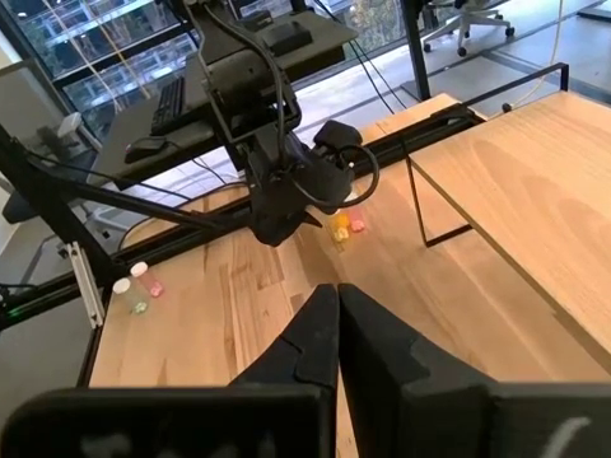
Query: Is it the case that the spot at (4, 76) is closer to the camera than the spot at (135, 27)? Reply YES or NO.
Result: YES
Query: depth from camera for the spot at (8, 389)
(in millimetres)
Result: 1942 millimeters
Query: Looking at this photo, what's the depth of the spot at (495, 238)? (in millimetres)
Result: 344 millimeters
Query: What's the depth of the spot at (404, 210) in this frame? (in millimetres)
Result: 643 millimeters
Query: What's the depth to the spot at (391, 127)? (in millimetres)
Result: 856 millimeters
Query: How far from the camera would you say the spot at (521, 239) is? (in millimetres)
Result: 333 millimeters
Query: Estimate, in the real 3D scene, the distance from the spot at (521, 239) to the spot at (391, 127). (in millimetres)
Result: 567 millimeters
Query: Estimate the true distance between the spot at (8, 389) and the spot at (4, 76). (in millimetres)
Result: 1678 millimeters
